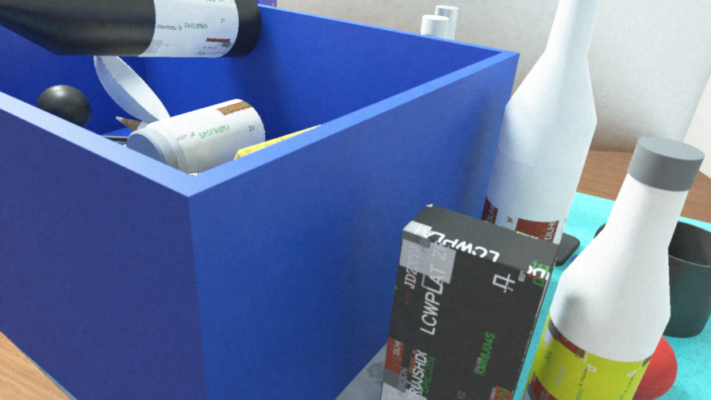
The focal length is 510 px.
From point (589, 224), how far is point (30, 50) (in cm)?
76.9

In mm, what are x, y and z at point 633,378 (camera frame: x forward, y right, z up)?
(292, 160, -102)

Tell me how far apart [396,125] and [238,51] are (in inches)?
15.26

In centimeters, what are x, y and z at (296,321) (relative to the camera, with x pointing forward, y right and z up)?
(29.7, -3.5, -7.1)

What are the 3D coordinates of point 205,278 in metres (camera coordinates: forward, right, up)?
(0.219, -0.065, -0.034)

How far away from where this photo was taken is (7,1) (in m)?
0.424

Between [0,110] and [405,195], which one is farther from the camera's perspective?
[405,195]

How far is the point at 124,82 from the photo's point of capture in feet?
1.989

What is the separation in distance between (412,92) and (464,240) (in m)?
0.117

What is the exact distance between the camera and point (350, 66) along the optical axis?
0.596 meters

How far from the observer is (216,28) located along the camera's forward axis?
0.582m

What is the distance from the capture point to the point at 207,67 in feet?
2.416

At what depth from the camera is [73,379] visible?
1.173 ft

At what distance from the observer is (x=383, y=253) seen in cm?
37.3

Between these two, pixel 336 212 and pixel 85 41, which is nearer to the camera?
pixel 336 212

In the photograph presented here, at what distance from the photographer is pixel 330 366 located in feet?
1.176

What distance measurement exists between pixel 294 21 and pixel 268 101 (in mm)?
119

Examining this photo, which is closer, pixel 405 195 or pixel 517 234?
pixel 517 234

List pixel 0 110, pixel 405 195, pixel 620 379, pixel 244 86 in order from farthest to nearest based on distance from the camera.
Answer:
pixel 244 86 → pixel 405 195 → pixel 620 379 → pixel 0 110

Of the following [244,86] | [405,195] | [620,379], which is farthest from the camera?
[244,86]

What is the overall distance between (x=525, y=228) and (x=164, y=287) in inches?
12.84

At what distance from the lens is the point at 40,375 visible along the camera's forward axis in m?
1.522

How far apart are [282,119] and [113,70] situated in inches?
8.32
